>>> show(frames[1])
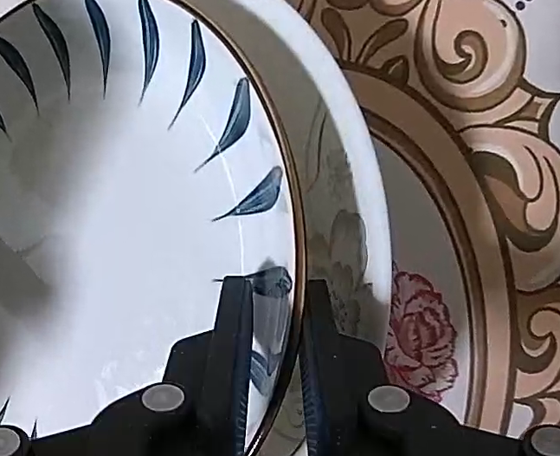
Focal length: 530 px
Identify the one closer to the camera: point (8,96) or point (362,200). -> point (362,200)
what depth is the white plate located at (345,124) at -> 12.7 centimeters
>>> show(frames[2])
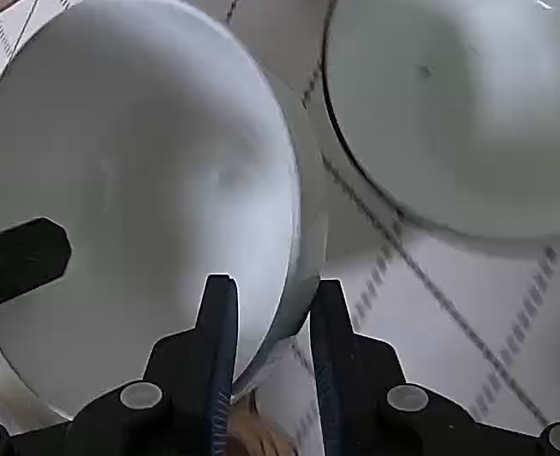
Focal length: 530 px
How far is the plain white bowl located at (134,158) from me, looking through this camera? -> 17.2 centimeters
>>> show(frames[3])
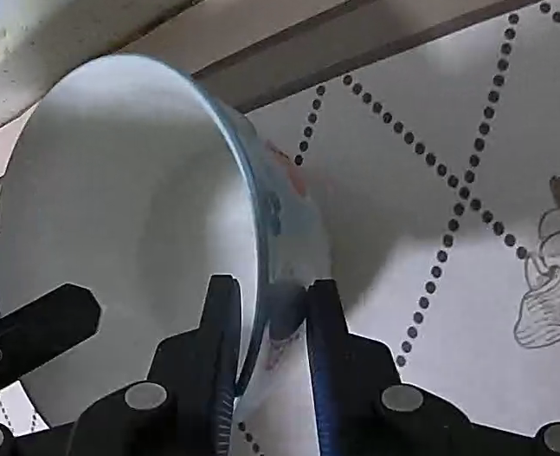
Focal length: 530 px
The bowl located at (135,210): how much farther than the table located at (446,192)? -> 3.8 centimeters
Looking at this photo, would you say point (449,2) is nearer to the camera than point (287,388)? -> yes
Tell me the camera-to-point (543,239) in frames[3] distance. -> 13.3 centimeters
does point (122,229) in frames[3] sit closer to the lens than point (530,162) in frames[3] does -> no
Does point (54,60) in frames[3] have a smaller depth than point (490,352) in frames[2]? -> no
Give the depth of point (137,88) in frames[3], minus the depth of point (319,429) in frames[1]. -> 7.1 centimeters
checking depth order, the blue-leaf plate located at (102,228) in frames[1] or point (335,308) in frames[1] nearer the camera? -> point (335,308) in frames[1]
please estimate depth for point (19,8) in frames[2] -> 30.7 centimeters
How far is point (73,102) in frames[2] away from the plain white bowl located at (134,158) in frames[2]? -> 2.8 centimeters
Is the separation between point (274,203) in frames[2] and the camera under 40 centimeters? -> yes
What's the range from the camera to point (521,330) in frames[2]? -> 16.2 centimeters
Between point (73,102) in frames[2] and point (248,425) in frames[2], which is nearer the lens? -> point (73,102) in frames[2]
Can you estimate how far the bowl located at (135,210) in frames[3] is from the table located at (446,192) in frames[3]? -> 10.7 centimeters
